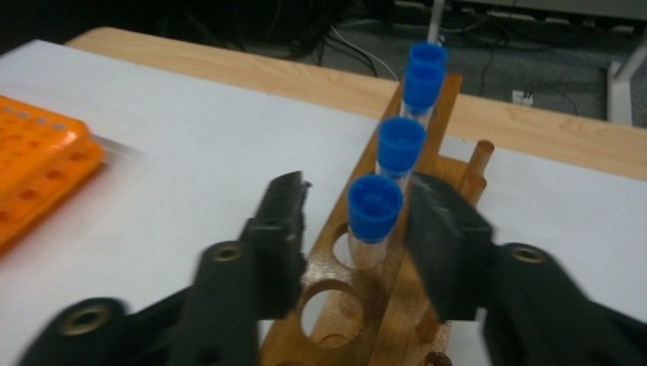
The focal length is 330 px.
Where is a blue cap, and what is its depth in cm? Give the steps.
Location: (376, 199)
Endpoints: (375, 176), (375, 241)
Span in pixels = 241 - 176 = 65 px
Actual span ≈ 1.8 cm
Depth = focal length × actual span / span in pixels = 330 × 1.8 / 65 = 9.1 cm
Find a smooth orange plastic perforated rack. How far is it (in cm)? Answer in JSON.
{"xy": [51, 153], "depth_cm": 24.3}
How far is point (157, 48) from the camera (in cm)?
48.5
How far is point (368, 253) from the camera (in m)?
0.099
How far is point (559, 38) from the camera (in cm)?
155.7
